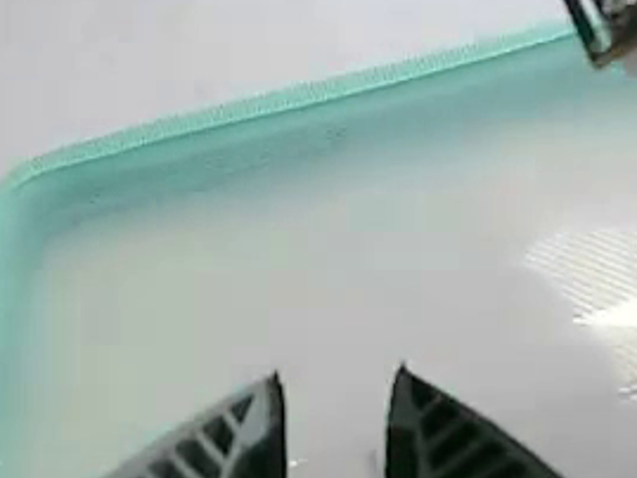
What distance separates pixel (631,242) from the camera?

about 27.9 centimeters

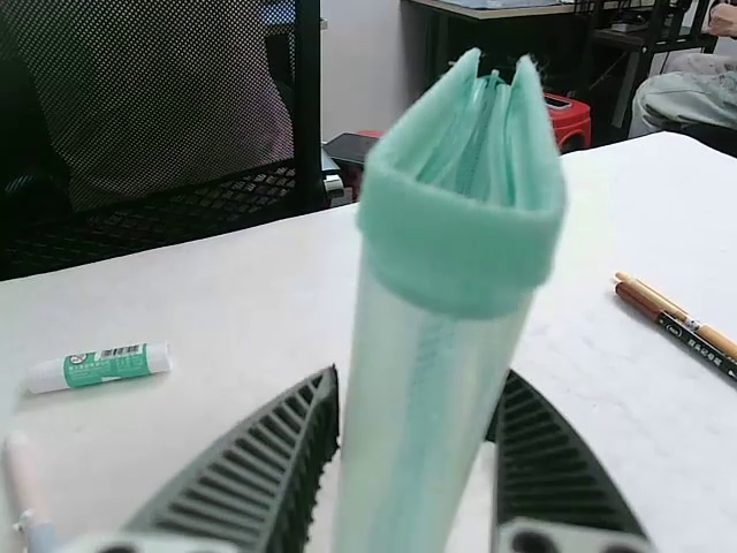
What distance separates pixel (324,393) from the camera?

about 13.6 centimeters

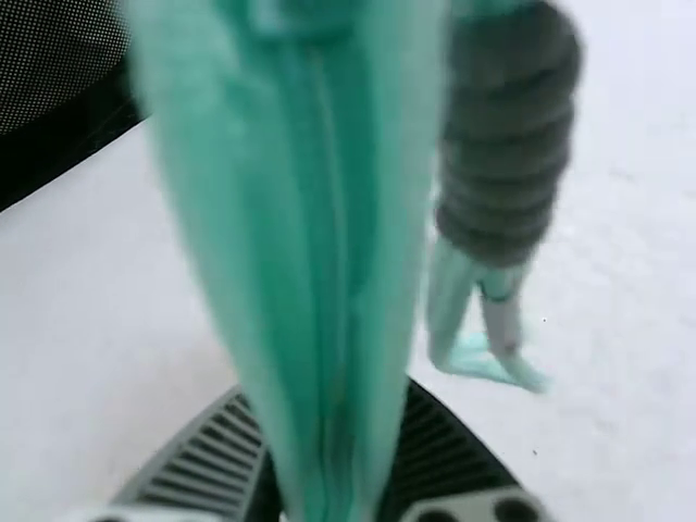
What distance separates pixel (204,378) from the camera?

about 22.0 centimeters

